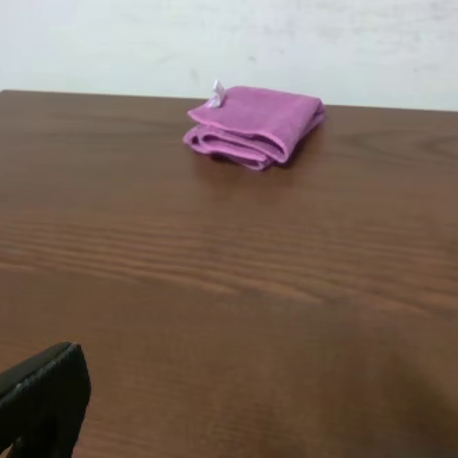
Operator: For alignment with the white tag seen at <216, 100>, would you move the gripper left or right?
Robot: left
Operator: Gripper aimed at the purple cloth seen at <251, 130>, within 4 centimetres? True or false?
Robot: false
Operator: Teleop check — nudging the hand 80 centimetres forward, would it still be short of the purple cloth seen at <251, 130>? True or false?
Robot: false
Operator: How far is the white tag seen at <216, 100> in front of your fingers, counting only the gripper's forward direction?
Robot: 43.3 centimetres
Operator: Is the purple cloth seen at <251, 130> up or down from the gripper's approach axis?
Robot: down
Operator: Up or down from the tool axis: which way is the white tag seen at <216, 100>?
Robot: down
